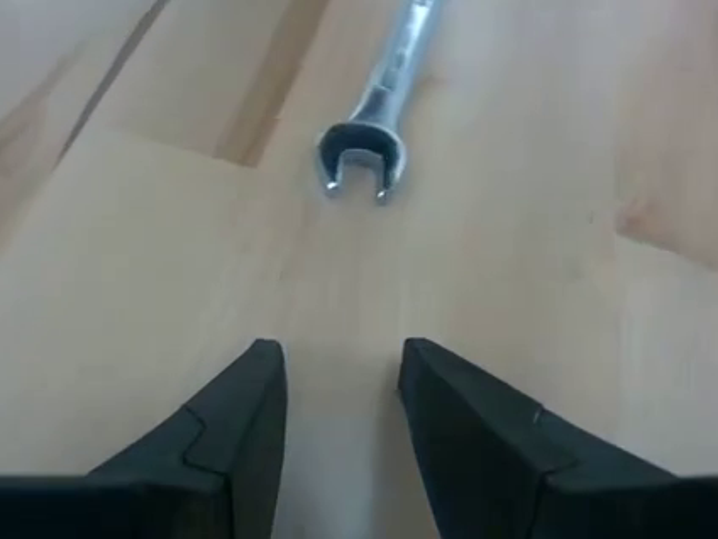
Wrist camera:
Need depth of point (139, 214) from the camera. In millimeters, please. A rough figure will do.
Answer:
120
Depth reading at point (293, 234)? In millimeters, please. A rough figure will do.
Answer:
125
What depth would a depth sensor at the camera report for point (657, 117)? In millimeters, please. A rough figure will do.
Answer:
159
